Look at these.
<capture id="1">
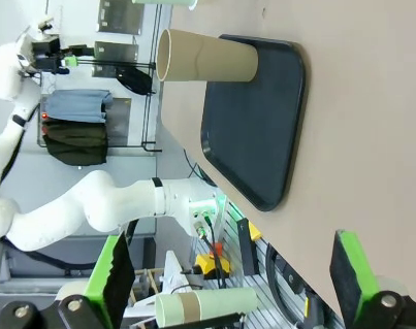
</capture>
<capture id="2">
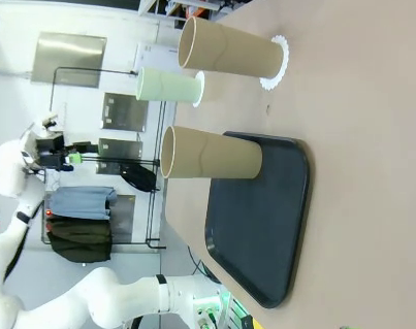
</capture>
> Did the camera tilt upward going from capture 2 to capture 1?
no
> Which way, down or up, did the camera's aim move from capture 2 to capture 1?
down
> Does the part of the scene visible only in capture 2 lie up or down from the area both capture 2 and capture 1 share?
up
